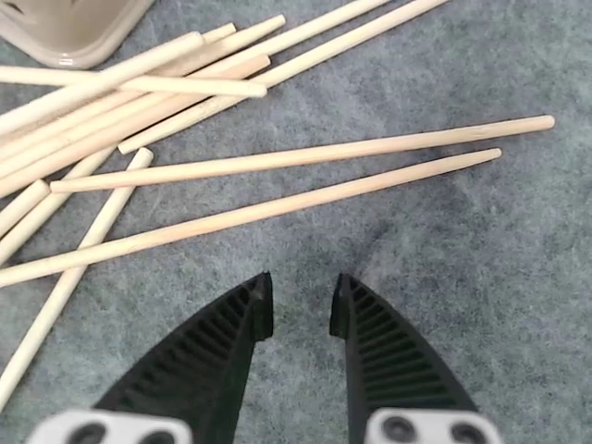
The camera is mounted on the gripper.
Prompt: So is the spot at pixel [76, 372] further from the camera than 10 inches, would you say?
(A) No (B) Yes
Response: A

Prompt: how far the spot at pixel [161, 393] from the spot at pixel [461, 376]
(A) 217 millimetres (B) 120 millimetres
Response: B

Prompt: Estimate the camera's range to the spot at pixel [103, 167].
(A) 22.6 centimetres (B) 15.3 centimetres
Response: B

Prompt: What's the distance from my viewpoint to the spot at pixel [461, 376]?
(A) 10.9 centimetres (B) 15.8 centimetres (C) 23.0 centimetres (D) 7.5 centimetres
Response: B

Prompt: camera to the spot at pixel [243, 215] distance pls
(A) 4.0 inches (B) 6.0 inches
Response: B

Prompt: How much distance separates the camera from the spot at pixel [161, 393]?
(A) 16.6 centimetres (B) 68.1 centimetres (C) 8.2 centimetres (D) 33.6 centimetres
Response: C

